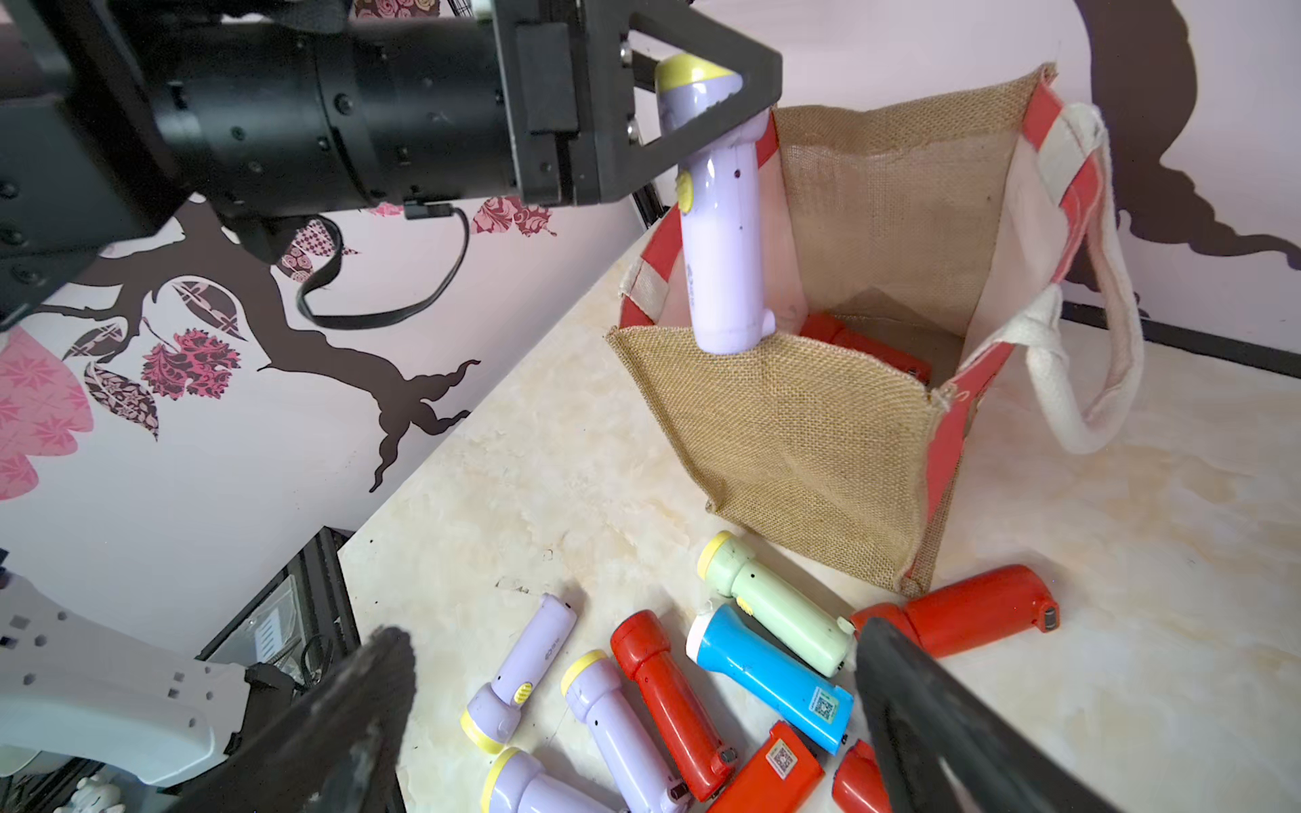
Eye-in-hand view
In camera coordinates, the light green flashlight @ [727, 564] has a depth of 0.38 m.
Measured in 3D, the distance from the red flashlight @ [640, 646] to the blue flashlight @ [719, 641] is 0.07 m.
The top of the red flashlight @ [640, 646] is 0.04 m above the work surface.
